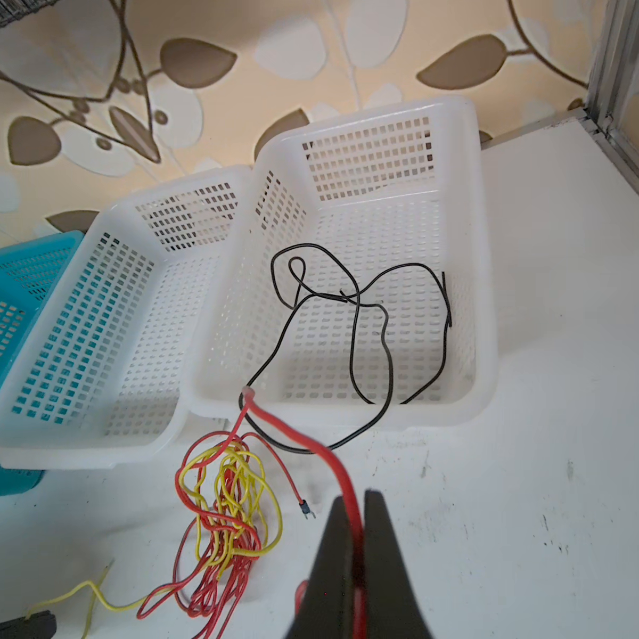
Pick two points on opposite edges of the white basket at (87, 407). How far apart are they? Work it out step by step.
True size ≈ 35.3 cm
Opposite edges: (60, 468), (215, 170)
Size in the image = sqrt((215 - 60)^2 + (468 - 170)^2) = 336 px
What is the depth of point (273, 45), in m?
0.402
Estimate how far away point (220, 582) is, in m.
0.320
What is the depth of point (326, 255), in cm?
46.9
